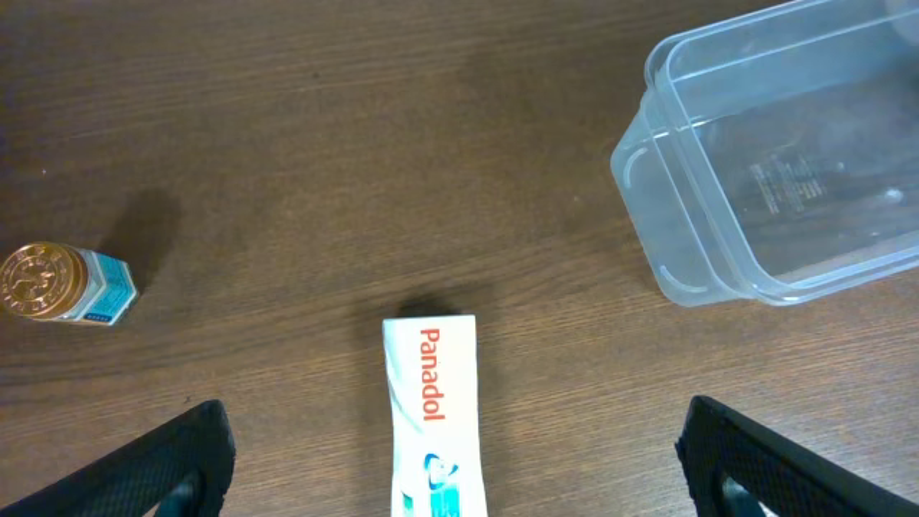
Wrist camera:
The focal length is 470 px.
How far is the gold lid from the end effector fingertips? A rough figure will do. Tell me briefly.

Close to 25 centimeters.

